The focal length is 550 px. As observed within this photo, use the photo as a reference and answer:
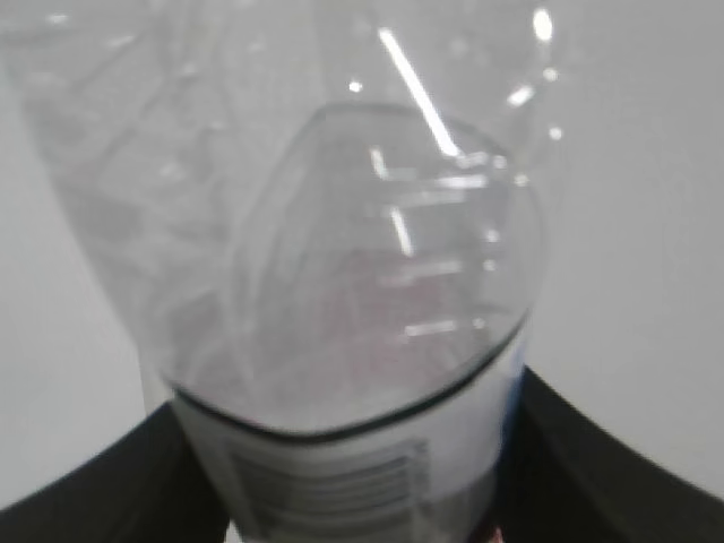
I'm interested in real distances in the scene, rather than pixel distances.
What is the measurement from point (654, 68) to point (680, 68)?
0.015 m

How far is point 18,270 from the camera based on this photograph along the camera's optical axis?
323mm

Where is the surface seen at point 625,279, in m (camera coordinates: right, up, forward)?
(0.160, -0.018, 0.343)

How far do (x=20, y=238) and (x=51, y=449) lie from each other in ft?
0.422

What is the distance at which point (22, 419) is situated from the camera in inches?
12.44

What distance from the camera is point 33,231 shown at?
0.334 metres

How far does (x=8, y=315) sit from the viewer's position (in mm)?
314

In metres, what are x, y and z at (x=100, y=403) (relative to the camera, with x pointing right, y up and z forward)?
(-0.185, -0.107, 0.391)

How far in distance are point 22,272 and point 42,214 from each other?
3.8 cm

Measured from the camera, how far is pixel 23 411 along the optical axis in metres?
0.318

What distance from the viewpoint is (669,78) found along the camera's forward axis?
339 mm

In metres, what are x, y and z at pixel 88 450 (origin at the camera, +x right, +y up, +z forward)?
(-0.184, -0.134, 0.374)

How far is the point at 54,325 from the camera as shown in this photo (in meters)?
0.346

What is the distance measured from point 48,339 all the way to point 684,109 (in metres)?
0.411

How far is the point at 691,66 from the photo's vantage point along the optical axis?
339 millimetres

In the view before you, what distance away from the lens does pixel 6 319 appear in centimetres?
31.2
